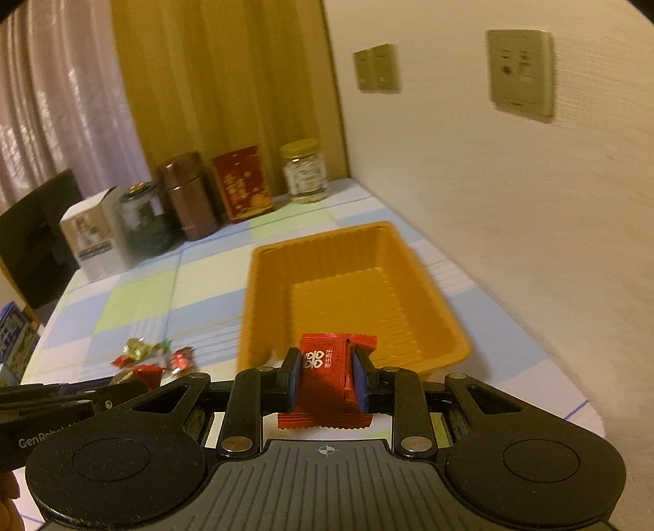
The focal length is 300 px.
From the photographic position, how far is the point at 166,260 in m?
0.619

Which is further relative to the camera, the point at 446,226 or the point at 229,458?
the point at 446,226

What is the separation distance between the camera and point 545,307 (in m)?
0.278

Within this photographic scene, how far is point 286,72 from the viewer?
0.595 metres

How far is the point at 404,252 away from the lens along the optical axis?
1.232 feet

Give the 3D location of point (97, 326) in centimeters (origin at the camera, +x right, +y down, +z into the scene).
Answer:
(-43.8, 8.3, 46.8)

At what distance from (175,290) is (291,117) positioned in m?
0.483

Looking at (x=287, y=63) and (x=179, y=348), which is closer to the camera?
(x=179, y=348)

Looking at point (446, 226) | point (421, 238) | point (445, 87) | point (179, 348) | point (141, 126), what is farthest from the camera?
point (141, 126)

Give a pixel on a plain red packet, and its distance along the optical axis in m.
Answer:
[327,381], 0.131 m

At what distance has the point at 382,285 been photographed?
1.408 ft

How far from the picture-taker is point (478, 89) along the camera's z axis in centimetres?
26.1

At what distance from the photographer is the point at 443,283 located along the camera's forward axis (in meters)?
0.414

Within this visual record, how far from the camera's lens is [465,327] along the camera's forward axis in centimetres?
34.4

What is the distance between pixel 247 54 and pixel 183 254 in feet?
1.606

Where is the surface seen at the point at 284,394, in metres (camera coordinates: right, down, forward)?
(-0.013, 0.034, 0.091)

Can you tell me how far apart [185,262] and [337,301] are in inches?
14.21

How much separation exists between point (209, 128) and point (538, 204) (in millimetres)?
678
